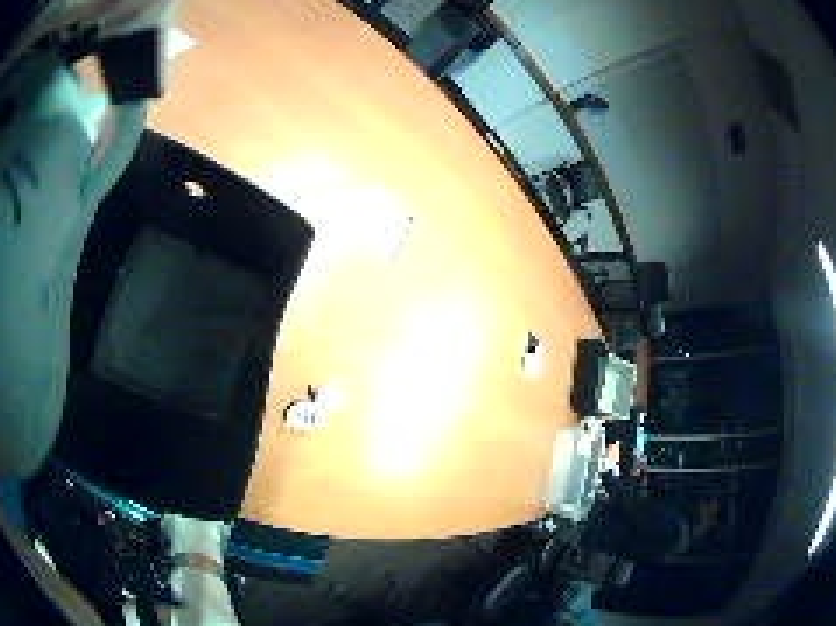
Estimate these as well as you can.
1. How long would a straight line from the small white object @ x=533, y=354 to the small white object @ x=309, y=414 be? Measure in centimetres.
Somewhere around 88.7 centimetres.
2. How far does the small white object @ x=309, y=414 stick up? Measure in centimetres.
It stands 5.0 centimetres high.
